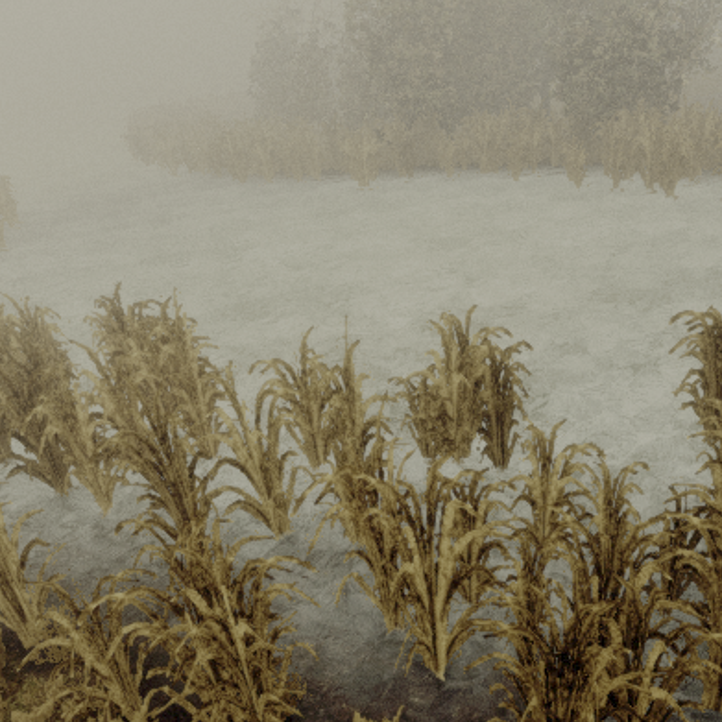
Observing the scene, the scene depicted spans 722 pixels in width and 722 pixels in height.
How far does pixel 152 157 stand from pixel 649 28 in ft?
76.5

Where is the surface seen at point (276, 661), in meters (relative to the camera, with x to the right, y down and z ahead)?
(-0.59, 2.14, 4.21)

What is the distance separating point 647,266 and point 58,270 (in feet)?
47.1

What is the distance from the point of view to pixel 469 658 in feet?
15.0

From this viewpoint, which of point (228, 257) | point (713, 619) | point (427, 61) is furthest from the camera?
point (427, 61)

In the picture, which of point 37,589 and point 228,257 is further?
point 228,257

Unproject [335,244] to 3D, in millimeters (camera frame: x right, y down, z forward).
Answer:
(-593, -2983, 15437)

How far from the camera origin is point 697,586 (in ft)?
14.4

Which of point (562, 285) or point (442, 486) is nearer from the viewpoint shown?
point (442, 486)

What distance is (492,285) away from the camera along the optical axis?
38.1ft

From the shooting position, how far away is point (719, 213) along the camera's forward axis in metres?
13.5

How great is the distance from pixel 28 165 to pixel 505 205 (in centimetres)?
3182

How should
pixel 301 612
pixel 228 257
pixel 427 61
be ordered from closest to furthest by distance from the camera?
pixel 301 612
pixel 228 257
pixel 427 61

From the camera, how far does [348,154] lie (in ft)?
69.0

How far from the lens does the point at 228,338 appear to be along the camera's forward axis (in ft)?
36.3

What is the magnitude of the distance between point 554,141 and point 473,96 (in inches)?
190

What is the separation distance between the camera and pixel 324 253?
1488 cm

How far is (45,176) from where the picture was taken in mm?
32115

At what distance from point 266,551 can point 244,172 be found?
19976 millimetres

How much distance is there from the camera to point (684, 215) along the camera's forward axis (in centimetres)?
1376

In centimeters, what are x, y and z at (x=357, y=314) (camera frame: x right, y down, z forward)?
(-2, -87, 1124)

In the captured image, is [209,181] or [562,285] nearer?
[562,285]
